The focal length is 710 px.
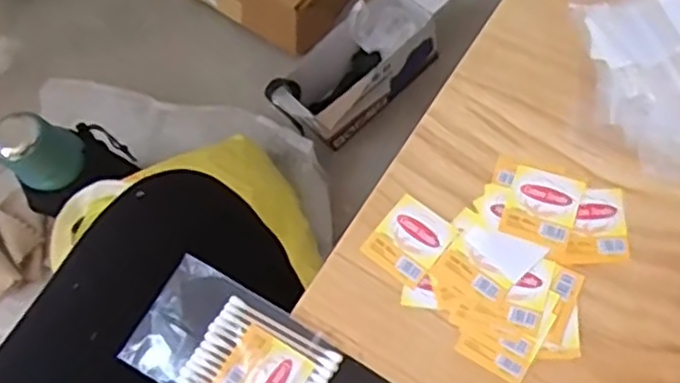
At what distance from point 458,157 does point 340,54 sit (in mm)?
628

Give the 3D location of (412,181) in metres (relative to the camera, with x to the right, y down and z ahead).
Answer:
(0.043, -0.006, 0.413)

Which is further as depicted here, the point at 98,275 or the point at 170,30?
the point at 170,30

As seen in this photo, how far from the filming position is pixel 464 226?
39.5 cm

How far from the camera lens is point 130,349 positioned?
40.7 cm

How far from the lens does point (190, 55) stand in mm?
1226

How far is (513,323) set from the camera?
1.213 ft

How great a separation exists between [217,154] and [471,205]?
0.543 meters

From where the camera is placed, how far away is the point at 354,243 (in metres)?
0.405

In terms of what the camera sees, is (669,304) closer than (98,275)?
Yes

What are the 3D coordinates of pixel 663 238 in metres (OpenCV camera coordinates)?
(0.177, 0.026, 0.371)

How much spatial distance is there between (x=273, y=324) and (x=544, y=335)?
5.79 inches

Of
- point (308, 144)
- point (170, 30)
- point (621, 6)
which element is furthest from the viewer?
point (170, 30)

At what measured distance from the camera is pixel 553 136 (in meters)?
0.405

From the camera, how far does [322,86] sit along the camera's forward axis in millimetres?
1030

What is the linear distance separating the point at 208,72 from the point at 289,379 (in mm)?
907

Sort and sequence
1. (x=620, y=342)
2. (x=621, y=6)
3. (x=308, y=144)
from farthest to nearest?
(x=308, y=144)
(x=621, y=6)
(x=620, y=342)

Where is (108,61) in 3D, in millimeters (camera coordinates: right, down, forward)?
(-386, -219, 1248)

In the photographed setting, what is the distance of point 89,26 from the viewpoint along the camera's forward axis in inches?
49.83

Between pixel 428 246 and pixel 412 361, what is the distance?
0.064 meters

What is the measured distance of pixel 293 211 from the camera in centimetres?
88.4

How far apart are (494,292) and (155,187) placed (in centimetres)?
23.6

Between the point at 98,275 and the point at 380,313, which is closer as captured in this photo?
the point at 380,313
